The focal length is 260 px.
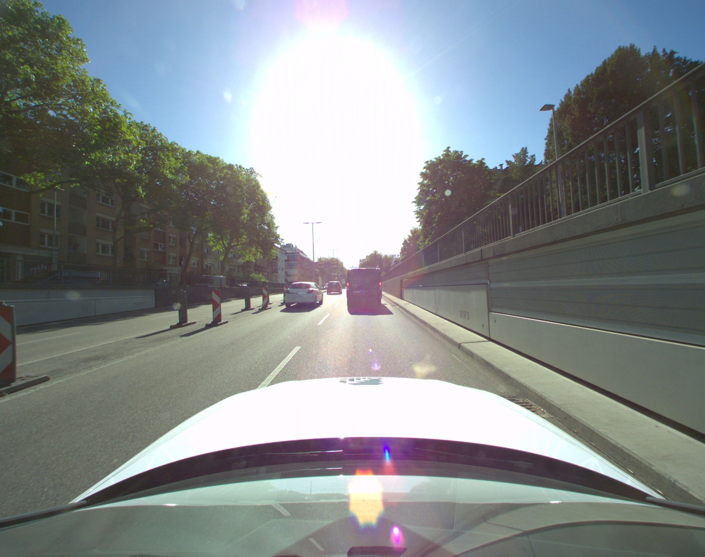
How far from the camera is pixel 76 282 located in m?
13.2

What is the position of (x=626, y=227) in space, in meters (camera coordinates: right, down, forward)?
(2.77, -0.50, 2.71)

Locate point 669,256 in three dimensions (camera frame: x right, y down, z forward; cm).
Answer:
(277, -18, 234)

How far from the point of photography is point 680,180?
2151mm

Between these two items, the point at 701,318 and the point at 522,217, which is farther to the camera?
the point at 522,217

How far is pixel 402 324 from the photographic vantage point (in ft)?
29.5

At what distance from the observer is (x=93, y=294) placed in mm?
13873

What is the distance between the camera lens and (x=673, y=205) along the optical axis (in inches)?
86.6

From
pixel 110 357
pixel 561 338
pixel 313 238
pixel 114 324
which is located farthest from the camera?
pixel 313 238

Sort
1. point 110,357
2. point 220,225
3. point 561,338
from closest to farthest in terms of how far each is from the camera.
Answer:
1. point 561,338
2. point 110,357
3. point 220,225

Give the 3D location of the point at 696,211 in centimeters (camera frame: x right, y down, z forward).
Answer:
(276, -53, 215)

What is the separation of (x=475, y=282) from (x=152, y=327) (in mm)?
10798

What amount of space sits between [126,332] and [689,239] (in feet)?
40.6

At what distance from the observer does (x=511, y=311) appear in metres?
4.87

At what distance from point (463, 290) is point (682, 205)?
4.91m

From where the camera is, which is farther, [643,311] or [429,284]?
[429,284]

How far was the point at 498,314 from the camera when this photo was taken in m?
5.28

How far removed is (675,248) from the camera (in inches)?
90.8

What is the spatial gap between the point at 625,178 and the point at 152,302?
73.8ft

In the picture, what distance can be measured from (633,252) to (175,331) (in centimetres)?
1025

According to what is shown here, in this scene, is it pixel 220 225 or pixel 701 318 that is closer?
pixel 701 318

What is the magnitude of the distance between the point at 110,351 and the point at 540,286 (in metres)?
8.50

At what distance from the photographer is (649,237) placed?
8.22ft
